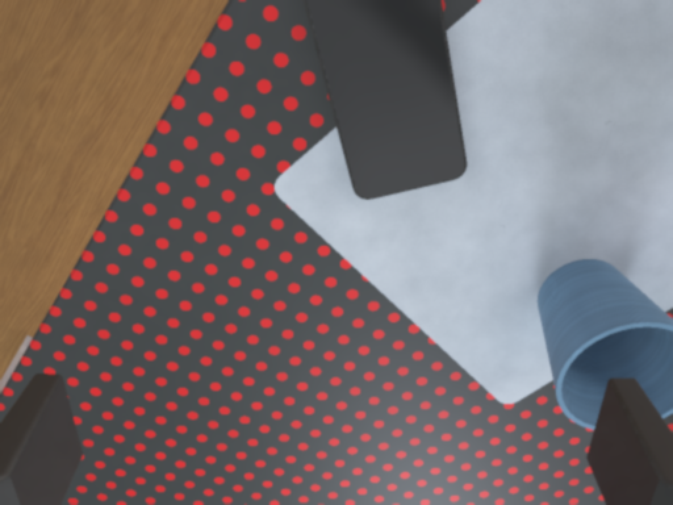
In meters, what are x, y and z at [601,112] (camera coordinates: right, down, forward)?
(0.154, -0.081, 0.386)

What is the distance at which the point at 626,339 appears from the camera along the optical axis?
0.440 metres

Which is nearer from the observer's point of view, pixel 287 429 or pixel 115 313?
pixel 115 313

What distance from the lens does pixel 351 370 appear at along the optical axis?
0.486 m

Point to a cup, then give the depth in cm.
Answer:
[590,314], 38.3 cm

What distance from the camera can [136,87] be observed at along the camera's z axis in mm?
1224

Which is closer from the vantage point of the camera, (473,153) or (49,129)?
(473,153)

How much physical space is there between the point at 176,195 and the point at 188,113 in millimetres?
54

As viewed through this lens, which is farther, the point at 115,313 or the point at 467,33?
the point at 115,313

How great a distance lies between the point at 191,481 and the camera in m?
0.545

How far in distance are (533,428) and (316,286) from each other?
0.713 feet

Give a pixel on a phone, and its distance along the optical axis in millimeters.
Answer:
(389, 92), 368 millimeters

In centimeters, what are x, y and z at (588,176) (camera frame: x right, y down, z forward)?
(15.4, -4.6, 40.7)

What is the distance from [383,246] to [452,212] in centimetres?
4.9

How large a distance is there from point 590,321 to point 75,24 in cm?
108.1

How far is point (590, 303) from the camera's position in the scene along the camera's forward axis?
0.392 metres

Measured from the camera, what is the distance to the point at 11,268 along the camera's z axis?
1.425 m

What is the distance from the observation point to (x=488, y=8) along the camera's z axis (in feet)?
1.161

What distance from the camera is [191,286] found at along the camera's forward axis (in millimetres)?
443
